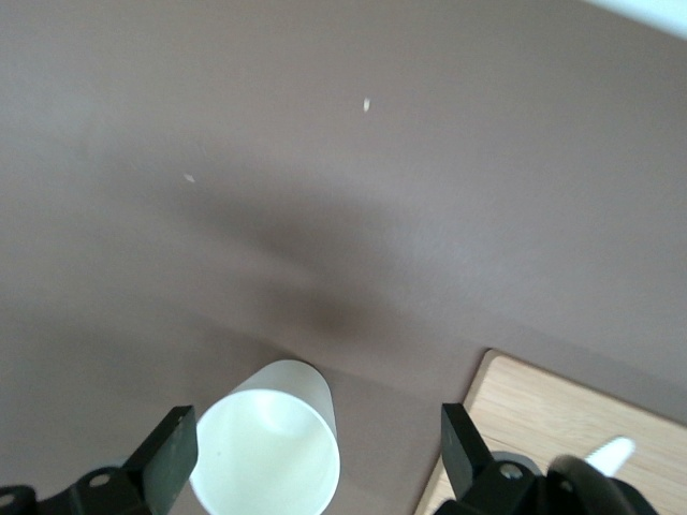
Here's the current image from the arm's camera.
From the camera, how far is the cup?
A. 61 mm
B. 124 mm
C. 249 mm
C. 249 mm
How much should the hand move up or down, in its own frame, to line up with the cup?
A. up: 73 mm
B. down: 73 mm
B. down: 73 mm
Should the hand be moved left or right to match up with the cup?
A. right
B. left
B. left
